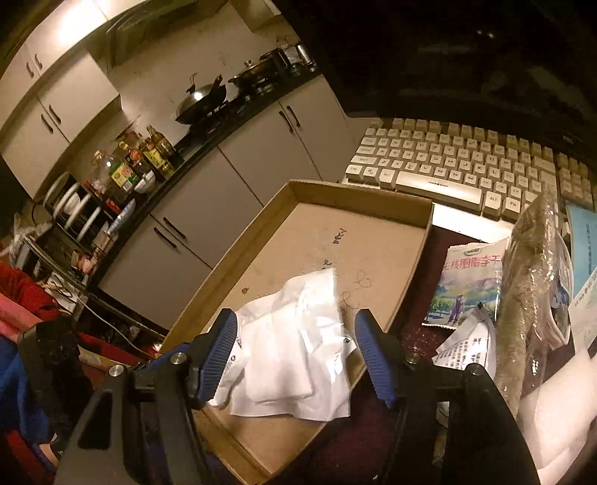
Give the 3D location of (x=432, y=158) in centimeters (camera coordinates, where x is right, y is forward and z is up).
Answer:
(15.7, 21.5, 10.6)

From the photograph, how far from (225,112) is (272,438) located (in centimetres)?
130.0

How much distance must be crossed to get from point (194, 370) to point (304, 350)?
101 millimetres

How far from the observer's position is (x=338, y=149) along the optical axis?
4.610ft

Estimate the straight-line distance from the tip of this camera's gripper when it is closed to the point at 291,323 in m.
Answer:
0.043

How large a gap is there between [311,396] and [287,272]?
145 mm

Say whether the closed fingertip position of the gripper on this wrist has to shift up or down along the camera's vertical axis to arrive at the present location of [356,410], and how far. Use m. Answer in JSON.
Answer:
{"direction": "down", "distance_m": 0.088}

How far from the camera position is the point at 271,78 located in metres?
1.085

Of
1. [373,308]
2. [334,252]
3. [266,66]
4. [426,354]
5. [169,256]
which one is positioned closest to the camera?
[426,354]

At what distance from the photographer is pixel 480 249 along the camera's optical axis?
0.155 meters

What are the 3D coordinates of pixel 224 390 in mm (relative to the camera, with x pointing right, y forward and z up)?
(-67, 186, -134)

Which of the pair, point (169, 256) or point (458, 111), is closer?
point (458, 111)

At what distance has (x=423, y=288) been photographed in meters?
0.179

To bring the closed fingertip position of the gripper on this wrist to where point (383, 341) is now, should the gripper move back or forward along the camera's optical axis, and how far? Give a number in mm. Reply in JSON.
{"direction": "back", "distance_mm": 43}

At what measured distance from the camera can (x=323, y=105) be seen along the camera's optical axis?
1218mm

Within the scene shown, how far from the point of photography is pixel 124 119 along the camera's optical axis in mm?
806

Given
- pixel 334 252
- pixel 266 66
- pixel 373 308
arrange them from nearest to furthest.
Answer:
pixel 373 308, pixel 334 252, pixel 266 66

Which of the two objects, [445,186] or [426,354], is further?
[445,186]

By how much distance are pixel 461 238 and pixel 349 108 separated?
24.5cm

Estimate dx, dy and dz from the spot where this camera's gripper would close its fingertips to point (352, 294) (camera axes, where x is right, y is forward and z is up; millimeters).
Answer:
(52, 79, -4)

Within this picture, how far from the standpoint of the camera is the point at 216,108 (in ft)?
3.292

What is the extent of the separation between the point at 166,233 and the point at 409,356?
0.914 metres

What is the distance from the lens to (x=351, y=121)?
142.4cm

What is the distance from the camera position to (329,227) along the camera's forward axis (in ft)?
0.889

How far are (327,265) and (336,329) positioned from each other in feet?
0.305

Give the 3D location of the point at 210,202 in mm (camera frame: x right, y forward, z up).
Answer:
(-352, 906, 204)

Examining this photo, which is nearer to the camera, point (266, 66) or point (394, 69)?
point (394, 69)
